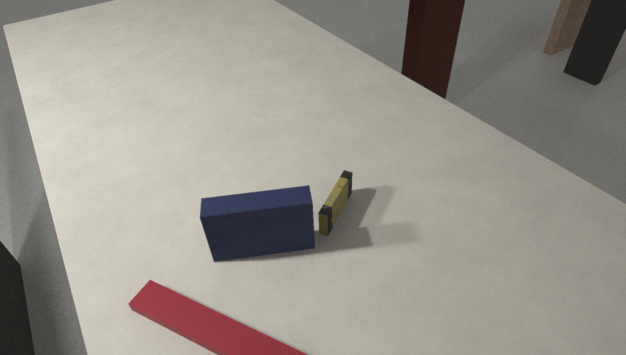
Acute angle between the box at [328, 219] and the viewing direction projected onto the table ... 27°
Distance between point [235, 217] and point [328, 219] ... 11.2 cm
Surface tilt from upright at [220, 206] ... 90°
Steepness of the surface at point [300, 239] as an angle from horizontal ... 90°
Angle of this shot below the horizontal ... 42°
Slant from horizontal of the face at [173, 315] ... 0°
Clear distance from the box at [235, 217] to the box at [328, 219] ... 0.8 cm
